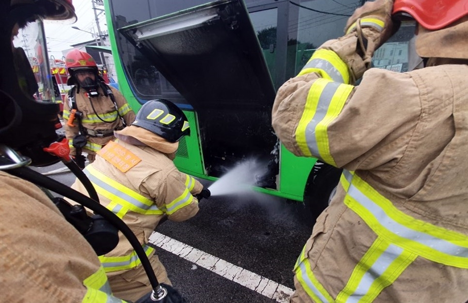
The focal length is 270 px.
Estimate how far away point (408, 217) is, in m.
0.829
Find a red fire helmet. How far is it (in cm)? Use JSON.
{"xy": [79, 60], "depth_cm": 240.9}
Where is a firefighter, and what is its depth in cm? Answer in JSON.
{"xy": [143, 189], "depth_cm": 128.0}
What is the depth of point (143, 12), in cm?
224.2
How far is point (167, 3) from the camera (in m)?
2.083
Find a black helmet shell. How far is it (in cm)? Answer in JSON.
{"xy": [163, 119], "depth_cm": 146.0}
